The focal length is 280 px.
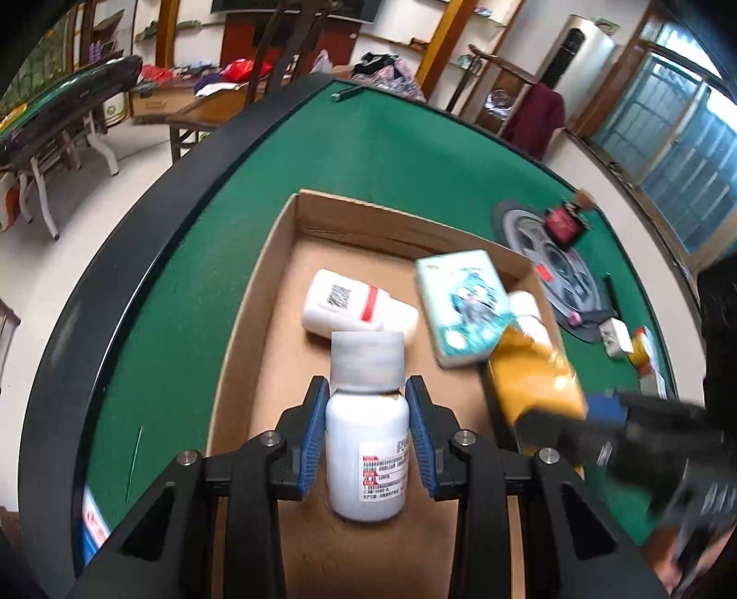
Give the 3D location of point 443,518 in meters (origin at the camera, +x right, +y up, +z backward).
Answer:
(0.042, -0.114, -0.120)

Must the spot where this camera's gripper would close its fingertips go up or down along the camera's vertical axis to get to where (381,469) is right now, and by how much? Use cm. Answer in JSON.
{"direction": "down", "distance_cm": 2.5}

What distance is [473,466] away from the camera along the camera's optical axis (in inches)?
2.52

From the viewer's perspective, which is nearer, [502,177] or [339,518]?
[339,518]

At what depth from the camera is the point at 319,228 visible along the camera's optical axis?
0.19 meters

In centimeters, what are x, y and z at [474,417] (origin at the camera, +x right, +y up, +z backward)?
(6.7, -6.7, -15.9)

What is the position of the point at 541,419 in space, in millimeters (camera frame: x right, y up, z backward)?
(68, -42, -89)

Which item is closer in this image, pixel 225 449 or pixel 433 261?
pixel 225 449

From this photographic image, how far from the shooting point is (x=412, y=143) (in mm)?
350

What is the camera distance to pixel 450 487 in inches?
2.49

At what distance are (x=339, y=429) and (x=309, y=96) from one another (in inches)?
18.39

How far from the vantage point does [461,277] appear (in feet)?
0.59

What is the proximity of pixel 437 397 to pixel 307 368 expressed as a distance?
78 mm

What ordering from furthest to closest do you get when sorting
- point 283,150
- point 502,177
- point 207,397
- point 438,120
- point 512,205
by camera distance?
1. point 438,120
2. point 502,177
3. point 512,205
4. point 283,150
5. point 207,397

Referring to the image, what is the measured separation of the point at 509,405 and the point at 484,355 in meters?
0.06

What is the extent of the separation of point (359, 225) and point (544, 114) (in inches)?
49.62

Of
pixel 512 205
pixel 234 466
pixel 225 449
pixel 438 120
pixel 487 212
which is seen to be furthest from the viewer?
pixel 438 120

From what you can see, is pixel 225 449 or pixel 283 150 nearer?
pixel 225 449

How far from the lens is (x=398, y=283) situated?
197mm

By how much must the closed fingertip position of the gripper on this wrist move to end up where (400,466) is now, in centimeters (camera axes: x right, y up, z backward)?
(1.4, -2.7, 3.1)

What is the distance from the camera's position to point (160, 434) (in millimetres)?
106

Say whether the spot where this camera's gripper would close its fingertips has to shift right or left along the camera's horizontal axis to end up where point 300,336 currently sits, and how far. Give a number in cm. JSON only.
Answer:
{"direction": "left", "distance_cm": 3.7}

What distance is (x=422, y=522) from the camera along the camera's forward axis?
0.12 m

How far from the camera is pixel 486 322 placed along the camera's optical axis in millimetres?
164

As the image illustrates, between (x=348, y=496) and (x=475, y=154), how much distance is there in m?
0.51

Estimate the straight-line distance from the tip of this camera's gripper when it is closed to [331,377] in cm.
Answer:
2.3

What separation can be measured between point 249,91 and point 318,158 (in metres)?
0.72
